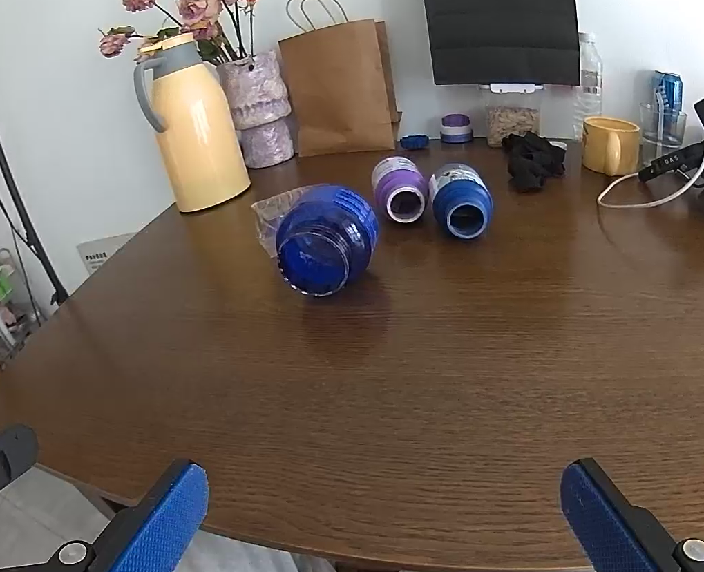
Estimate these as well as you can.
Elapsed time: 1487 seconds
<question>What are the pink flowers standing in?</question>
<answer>The pink flowers are in a textured, pale purple vase.</answer>
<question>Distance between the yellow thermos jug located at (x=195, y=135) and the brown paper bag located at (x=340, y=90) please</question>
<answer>28.5 cm.</answer>
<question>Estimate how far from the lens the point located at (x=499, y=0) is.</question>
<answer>54.3 cm.</answer>
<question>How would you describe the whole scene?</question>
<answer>A brown wooden table stands against a white wall, with a jug, flowers, a paper bag, a mug and other items lined up toward the back. Blue and purple jars lie on their sides nearer the middle, while much of the front of the table is empty. Two blue-padded gripper fingers reach in from the bottom corners.</answer>
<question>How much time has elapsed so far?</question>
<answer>The elapsed time is 1487 seconds.</answer>
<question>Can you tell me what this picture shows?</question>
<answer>It shows a dark wooden table with open jars lying on their sides and various household items along the wall, seen from between two blue gripper pads.</answer>
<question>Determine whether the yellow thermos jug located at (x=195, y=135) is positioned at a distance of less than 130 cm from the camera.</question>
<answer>Yes.</answer>
